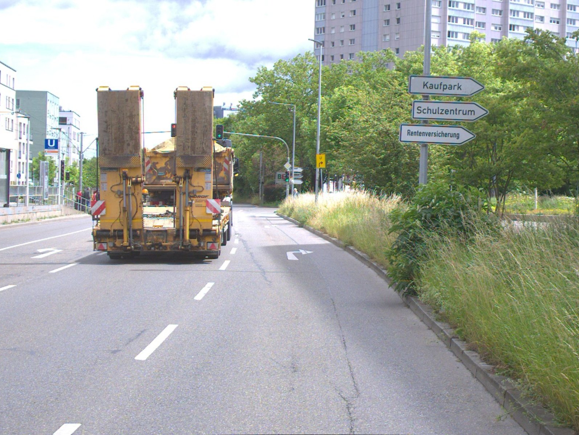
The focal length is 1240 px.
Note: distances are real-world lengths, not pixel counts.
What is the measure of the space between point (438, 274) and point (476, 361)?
369 cm

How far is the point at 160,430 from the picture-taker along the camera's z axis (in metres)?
8.13

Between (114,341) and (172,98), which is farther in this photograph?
(172,98)

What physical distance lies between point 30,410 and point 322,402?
2.13 m

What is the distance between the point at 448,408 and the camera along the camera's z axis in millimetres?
9029

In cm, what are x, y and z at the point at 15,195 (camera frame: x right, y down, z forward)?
(-1109, -88, 5039)

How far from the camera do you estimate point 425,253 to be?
16.1 metres

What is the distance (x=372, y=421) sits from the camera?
8592 millimetres

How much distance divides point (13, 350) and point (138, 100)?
41.0ft

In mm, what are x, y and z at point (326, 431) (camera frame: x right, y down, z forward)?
(246, 1389, 8106)

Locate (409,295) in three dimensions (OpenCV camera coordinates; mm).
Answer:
(1738, 1125, 17874)

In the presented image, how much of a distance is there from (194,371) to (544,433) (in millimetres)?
3958

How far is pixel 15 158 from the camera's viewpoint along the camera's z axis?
164 ft

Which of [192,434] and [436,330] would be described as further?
[436,330]

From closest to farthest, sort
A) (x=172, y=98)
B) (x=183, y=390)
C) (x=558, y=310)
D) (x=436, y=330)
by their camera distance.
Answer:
(x=558, y=310) → (x=183, y=390) → (x=436, y=330) → (x=172, y=98)

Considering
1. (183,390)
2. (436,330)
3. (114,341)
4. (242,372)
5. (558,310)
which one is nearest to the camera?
(558,310)

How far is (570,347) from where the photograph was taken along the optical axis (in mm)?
7607

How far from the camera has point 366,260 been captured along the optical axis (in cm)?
2657

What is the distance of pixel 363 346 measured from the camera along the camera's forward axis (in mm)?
12473

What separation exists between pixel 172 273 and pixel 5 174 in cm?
2774

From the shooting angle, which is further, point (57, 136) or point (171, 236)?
point (57, 136)

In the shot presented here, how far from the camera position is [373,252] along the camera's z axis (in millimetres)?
27525

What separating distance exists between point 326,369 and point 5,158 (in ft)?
129
